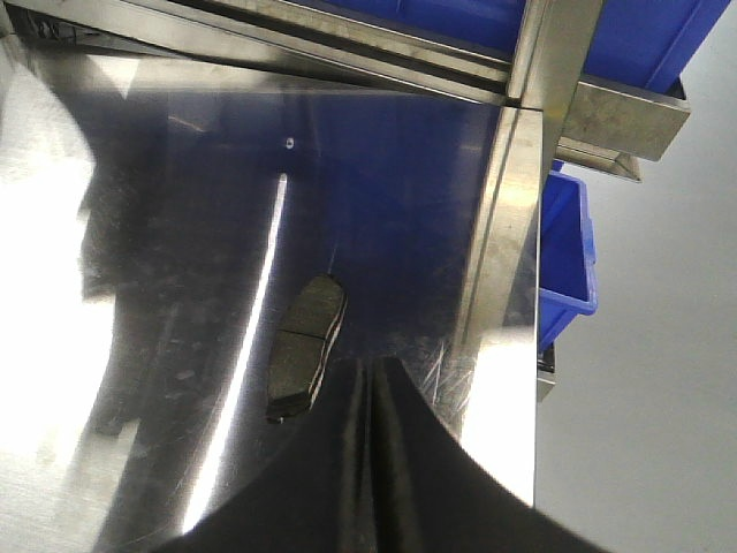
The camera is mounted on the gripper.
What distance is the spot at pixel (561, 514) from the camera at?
approximately 107.9 cm
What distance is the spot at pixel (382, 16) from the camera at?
approximately 65.0 cm
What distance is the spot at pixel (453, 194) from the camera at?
approximately 48.8 cm
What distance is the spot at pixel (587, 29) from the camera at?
approximately 51.4 cm
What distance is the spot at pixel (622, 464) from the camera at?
approximately 114.0 cm
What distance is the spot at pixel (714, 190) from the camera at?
approximately 167.0 cm
